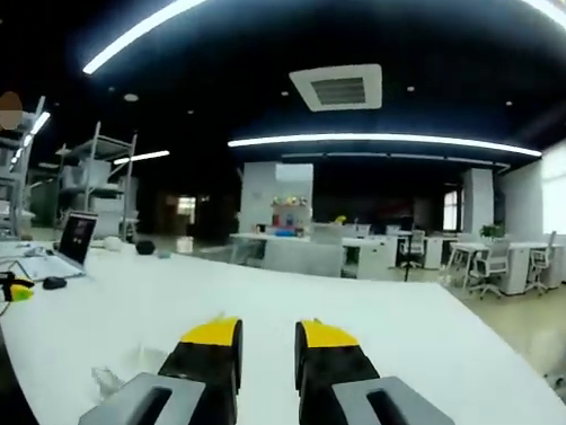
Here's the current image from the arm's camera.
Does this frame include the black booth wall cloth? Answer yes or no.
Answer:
No.
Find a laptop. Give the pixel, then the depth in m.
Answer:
(73, 242), 0.73 meters
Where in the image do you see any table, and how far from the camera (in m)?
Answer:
(376, 331), 0.53 meters
